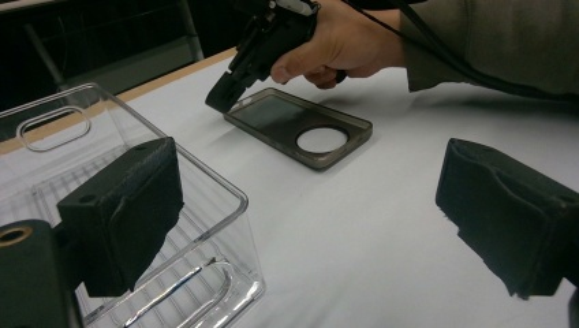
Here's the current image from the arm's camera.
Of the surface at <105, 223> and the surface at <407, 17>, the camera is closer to the surface at <105, 223>.
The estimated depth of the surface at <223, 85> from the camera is 30.0 centimetres.
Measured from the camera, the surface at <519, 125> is 28.4 centimetres away.
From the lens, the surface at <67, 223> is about 6.2 centimetres away.
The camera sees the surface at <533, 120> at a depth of 28.6 centimetres.
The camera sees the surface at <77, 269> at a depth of 6.4 centimetres.
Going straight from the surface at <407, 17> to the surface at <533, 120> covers 16.1 centimetres.
